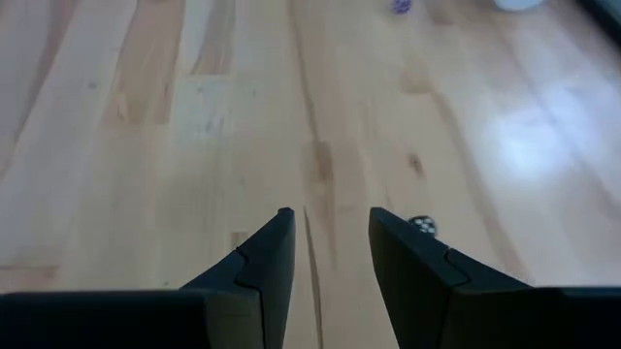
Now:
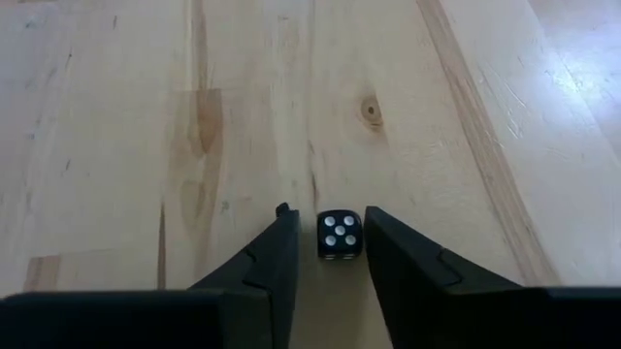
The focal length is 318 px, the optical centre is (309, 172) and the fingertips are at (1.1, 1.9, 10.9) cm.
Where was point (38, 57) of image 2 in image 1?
[210, 111]
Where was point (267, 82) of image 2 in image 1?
[355, 139]
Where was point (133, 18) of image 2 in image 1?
[266, 92]
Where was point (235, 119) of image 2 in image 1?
[339, 160]
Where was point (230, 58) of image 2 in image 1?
[330, 124]
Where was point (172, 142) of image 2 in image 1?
[303, 171]
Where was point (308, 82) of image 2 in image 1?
[378, 142]
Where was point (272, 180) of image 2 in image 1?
[364, 198]
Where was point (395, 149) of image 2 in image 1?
[431, 185]
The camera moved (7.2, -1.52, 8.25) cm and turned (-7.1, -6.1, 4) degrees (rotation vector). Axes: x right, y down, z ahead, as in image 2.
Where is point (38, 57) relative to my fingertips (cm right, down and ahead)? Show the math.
In image 1: (210, 111)
Lens distortion: small
With the camera's turn undone = (210, 111) rotated by (7.1, 6.1, -4) degrees = (238, 77)
Disparity in x = 238 - 38 = 200 px
Pixels from centre = 238 - 309 = -71 px
Depth = (focal length · move right - pixels from centre · move ahead) / disparity = (318 · 7.2 - (-71) · 8.25) / 200 = (2289.6 - (-585.75)) / 200 = 2875.35 / 200 = 14.4 cm
Right of the camera ≈ -12.4 cm
Down from the camera ≈ -5.3 cm
From the fingertips = (right, down, depth) - fingertips = (-12.4, -5.3, 14.4) - (1.1, 1.9, 10.9) = (-13.5, -7.2, 3.5) cm
Would the fingertips close on that exact spot? no
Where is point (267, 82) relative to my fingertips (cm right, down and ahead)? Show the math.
In image 1: (355, 139)
Lens distortion: small
With the camera's turn undone = (355, 139) rotated by (7.1, 6.1, -4) degrees = (388, 93)
Disparity in x = 388 - 267 = 121 px
Pixels from centre = 388 - 309 = 79 px
Depth = (focal length · move right - pixels from centre · move ahead) / disparity = (318 · 7.2 - 79 · 8.25) / 121 = (2289.6 - 651.75) / 121 = 1637.85 / 121 = 13.5 cm
Right of the camera = (x - centre x) · depth / focal length = (267 - 309) · 13.5 / 318 = -1.8 cm
Down from the camera = (y - centre y) · depth / focal length = (82 - 172) · 13.5 / 318 = -3.8 cm
From the fingertips = (right, down, depth) - fingertips = (-1.8, -3.8, 13.5) - (1.1, 1.9, 10.9) = (-2.9, -5.7, 2.6) cm
Would the fingertips close on that exact spot? no
